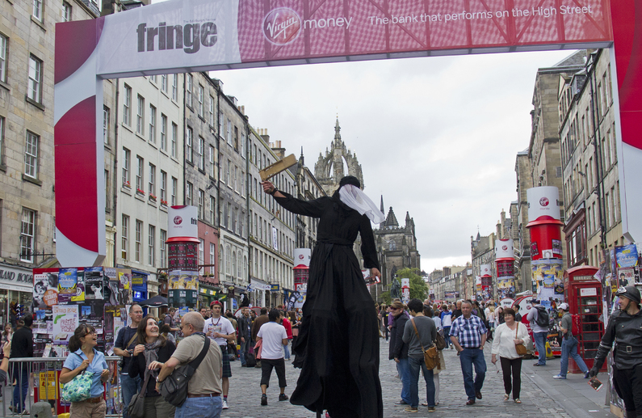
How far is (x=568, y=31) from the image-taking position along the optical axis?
10467 mm

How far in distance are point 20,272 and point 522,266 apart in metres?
54.5

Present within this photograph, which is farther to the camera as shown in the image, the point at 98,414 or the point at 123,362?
the point at 123,362

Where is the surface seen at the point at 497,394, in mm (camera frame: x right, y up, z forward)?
(3430, -3603, 13321)

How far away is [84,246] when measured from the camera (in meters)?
11.5

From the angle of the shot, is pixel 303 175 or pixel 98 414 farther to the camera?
pixel 303 175

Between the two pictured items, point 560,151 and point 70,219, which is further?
point 560,151

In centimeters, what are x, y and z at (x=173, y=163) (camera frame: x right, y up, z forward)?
(-806, 246, 3817)

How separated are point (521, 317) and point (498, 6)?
12685 millimetres

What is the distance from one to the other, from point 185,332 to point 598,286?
1389cm

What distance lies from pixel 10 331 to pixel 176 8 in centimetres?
948

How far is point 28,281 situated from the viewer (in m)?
23.3

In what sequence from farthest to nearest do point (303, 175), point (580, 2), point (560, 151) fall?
point (303, 175) → point (560, 151) → point (580, 2)

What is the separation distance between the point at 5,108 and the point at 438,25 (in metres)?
17.3

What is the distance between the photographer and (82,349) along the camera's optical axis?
7.20 metres

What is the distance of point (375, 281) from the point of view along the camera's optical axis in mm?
6440

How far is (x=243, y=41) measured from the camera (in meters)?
11.2

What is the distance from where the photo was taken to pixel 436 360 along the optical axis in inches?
448

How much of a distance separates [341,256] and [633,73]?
20.8 feet

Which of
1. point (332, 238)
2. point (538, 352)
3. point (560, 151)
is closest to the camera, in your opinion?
point (332, 238)

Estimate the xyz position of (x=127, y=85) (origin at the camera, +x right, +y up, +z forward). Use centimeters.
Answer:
(-906, 577, 3288)

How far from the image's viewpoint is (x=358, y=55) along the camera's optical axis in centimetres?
1102

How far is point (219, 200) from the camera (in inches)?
1798
